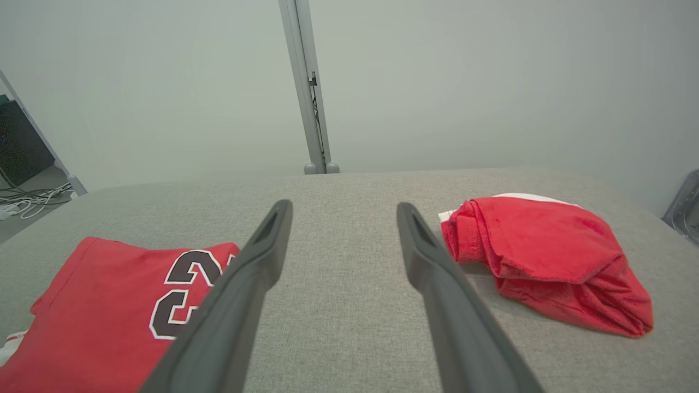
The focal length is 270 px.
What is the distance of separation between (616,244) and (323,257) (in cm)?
29.0

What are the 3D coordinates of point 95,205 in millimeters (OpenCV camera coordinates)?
(-499, 25, 509)

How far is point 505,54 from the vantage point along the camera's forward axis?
1.908ft

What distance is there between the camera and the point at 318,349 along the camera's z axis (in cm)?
22.8

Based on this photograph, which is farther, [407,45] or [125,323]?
[407,45]

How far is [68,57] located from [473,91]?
3.697ft

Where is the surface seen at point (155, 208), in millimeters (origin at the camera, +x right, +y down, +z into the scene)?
(-336, 27, 458)

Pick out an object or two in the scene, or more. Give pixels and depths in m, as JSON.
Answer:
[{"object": "crumpled garment", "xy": [546, 257], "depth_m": 0.216}, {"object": "jersey", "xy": [108, 306], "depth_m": 0.241}]

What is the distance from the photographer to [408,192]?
41.3 centimetres

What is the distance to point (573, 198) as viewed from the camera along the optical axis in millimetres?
371

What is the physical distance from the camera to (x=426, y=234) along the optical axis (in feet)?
0.290

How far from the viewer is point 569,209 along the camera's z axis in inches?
10.82

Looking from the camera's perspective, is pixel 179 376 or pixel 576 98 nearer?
pixel 179 376

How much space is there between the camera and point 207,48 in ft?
2.196

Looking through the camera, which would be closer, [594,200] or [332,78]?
[594,200]

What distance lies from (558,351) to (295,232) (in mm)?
291

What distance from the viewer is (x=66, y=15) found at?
0.658 metres

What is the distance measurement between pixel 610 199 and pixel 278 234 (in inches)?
18.98
